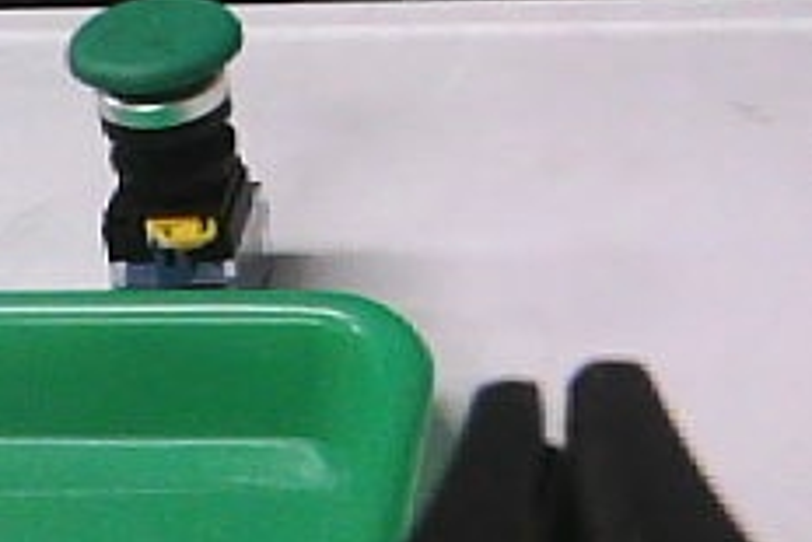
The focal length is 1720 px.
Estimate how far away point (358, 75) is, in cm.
51.6
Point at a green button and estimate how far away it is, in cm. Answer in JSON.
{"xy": [148, 47], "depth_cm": 37.7}
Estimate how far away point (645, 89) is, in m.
0.500
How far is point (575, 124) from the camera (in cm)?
48.6
